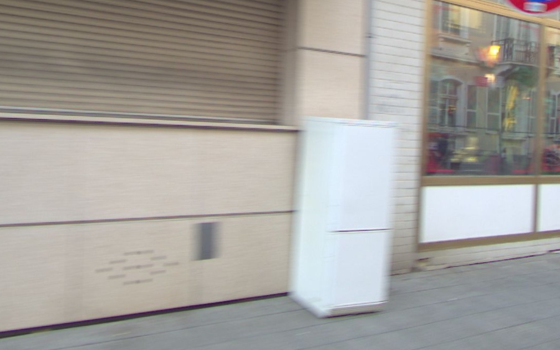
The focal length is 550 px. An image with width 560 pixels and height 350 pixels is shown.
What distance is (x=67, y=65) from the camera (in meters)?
3.83

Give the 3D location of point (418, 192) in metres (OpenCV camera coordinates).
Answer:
(1.42, 0.16, 5.72)

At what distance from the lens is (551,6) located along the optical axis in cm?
373

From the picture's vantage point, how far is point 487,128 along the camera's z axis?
6615mm

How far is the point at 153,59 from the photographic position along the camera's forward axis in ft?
13.8

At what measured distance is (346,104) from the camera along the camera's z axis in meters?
4.94

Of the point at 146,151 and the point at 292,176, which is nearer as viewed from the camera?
the point at 146,151

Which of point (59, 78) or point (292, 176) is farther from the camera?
point (292, 176)

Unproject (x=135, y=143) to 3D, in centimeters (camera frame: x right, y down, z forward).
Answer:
(-104, -22, 388)

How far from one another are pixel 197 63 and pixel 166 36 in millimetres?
344

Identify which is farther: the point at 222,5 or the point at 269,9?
the point at 269,9

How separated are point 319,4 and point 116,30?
176 centimetres

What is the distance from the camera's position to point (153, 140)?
13.0 ft

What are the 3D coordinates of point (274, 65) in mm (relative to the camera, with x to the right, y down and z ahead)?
(-48, -942, 4841)

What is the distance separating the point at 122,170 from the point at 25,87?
877 mm

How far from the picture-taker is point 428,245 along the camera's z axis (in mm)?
5876

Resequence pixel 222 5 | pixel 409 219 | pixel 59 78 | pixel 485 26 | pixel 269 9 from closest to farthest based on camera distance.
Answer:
pixel 59 78 → pixel 222 5 → pixel 269 9 → pixel 409 219 → pixel 485 26

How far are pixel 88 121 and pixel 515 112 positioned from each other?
5412 mm

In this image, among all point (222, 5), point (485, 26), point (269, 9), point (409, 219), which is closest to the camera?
point (222, 5)

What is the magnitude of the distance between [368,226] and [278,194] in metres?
0.80

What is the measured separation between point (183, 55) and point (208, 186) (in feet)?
3.41

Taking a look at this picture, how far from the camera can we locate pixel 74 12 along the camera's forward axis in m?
3.84

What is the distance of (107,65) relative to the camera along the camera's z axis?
157 inches
